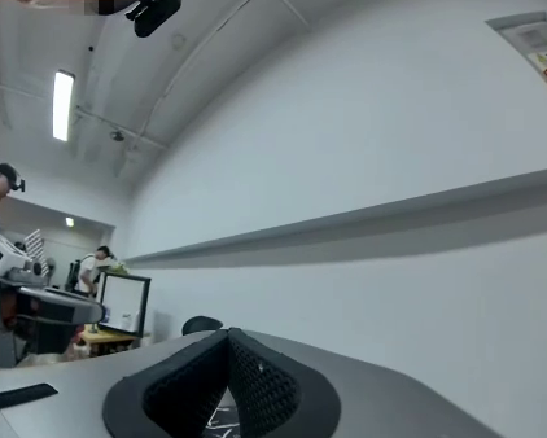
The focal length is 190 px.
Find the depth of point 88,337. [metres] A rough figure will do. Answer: That's 0.79 m.
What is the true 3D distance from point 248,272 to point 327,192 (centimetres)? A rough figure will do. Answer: My estimate is 64 cm.
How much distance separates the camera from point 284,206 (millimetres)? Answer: About 894 mm from the camera.
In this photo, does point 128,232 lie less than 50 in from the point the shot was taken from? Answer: no
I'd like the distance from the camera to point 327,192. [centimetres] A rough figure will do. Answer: Somewhere near 78 cm.
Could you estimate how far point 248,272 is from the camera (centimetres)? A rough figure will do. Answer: 112 cm from the camera.
